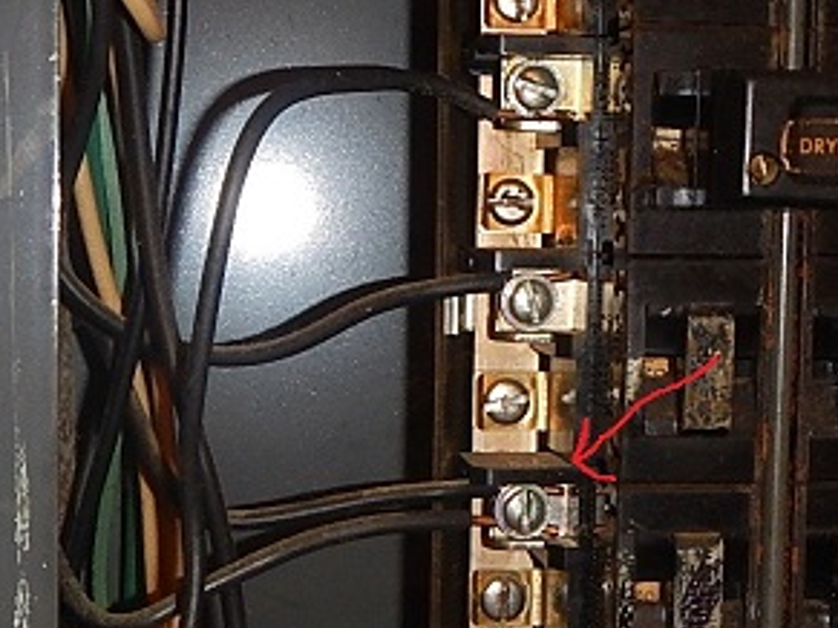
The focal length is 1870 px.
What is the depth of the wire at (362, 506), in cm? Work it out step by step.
Opposite edges: (227, 520), (471, 484)
True span: about 5.0 cm
Span in pixels = sqrt((471 - 227)^2 + (520 - 484)^2) = 247 px
Distance from the camera = focal length * true span / span in pixels = 1870 * 5.0 / 247 = 37.9 cm
